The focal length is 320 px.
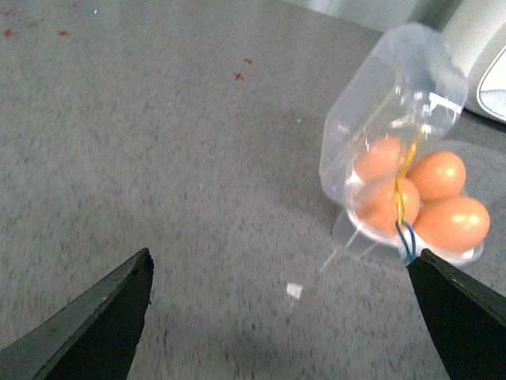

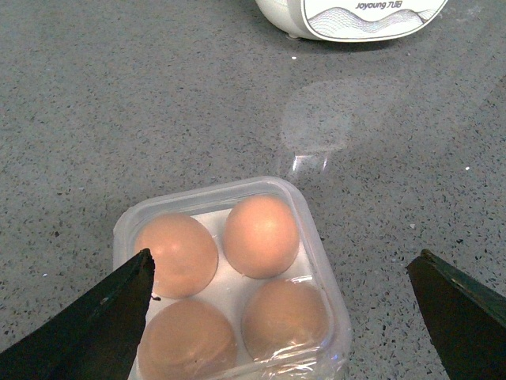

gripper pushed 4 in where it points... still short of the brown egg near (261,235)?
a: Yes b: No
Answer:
b: No
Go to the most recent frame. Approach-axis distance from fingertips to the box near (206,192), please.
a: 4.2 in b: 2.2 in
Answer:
b: 2.2 in
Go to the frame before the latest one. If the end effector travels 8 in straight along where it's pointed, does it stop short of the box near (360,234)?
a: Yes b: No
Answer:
b: No
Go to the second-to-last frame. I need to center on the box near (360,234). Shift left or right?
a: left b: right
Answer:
b: right
